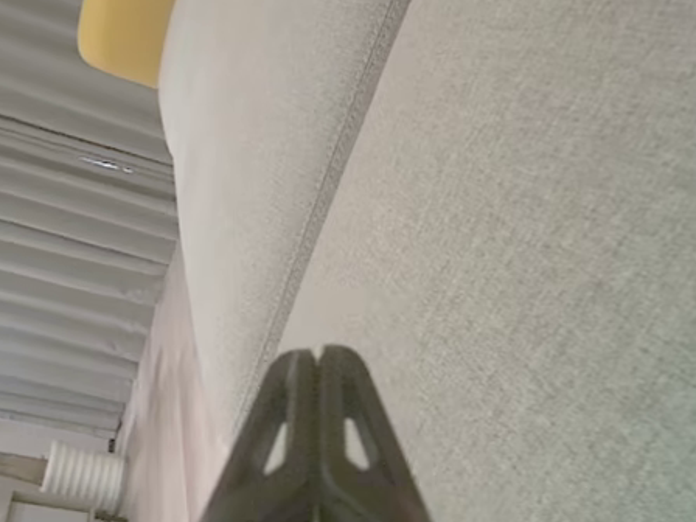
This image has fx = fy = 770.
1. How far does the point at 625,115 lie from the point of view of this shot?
I'd say 7.5 inches.
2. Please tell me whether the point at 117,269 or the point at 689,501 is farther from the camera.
That would be the point at 117,269.
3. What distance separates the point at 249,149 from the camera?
I'd estimate 27.6 inches.
